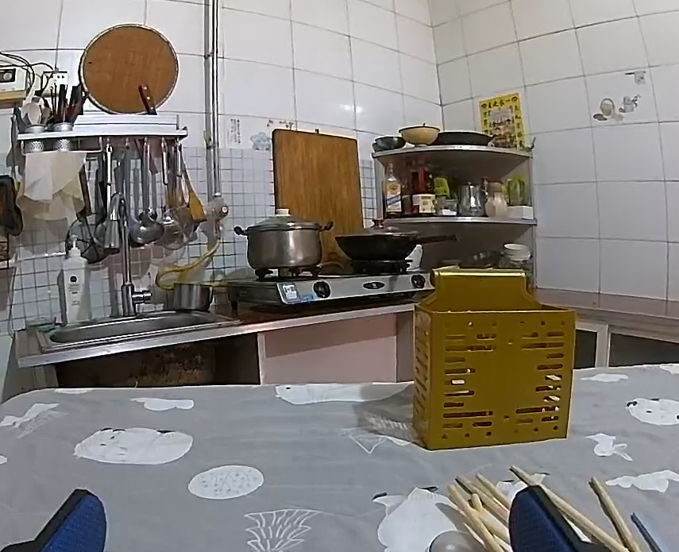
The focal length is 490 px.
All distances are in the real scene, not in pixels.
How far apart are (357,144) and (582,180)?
1.043 m

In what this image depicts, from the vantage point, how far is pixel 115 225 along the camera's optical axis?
58.71 inches

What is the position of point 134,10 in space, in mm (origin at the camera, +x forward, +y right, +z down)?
(1584, -750, -1061)

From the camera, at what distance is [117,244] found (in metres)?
1.483

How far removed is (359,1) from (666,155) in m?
1.622

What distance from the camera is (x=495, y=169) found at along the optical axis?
2.280 m

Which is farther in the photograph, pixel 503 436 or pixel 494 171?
pixel 494 171

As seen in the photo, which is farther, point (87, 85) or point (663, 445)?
point (87, 85)

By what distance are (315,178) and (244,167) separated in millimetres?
322

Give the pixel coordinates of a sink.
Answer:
(136, 329)

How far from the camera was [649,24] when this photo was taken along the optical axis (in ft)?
5.327

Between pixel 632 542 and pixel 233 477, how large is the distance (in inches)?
12.34

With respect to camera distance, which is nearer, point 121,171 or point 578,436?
point 578,436

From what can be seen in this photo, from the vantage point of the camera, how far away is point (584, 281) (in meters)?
2.031

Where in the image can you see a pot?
(284,245)

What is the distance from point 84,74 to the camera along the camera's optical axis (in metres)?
1.467

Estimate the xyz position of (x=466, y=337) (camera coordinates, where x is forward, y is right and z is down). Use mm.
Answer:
(436, 116, 53)

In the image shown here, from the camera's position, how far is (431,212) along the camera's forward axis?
2.208m

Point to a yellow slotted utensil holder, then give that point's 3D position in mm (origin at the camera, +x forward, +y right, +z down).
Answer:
[493, 376], at (439, 146, 90)

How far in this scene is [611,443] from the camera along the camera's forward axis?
41.2 cm
